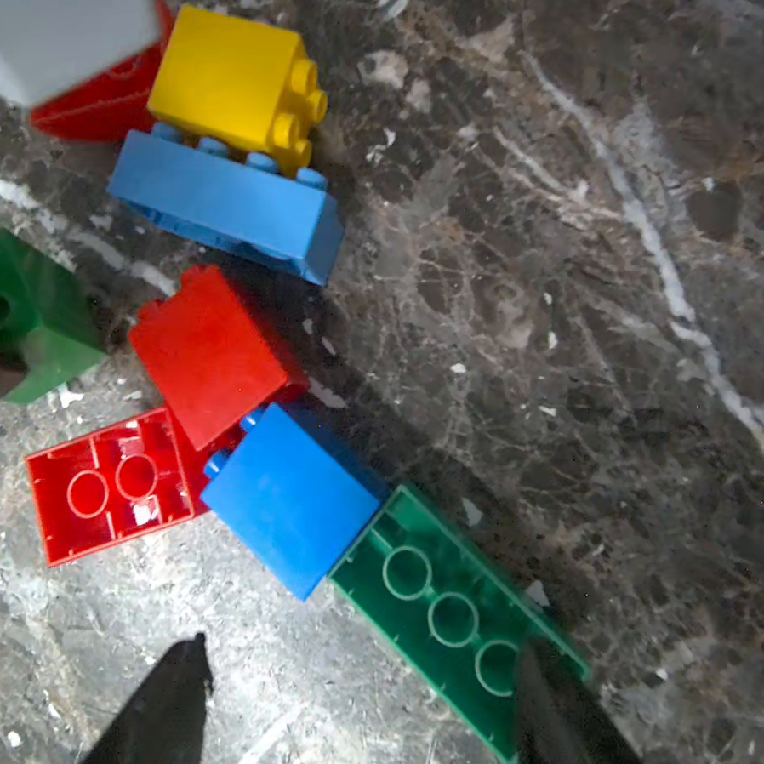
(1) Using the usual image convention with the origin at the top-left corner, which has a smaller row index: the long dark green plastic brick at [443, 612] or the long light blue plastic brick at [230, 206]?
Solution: the long light blue plastic brick
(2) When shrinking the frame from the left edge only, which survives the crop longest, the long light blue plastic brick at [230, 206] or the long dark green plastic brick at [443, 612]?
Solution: the long dark green plastic brick
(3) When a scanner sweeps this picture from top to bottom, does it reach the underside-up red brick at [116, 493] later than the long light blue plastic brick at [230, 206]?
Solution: yes
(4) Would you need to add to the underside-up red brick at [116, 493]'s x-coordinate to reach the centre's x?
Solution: yes
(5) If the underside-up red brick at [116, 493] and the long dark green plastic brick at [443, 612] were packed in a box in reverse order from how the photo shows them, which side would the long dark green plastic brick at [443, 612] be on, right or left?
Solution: left
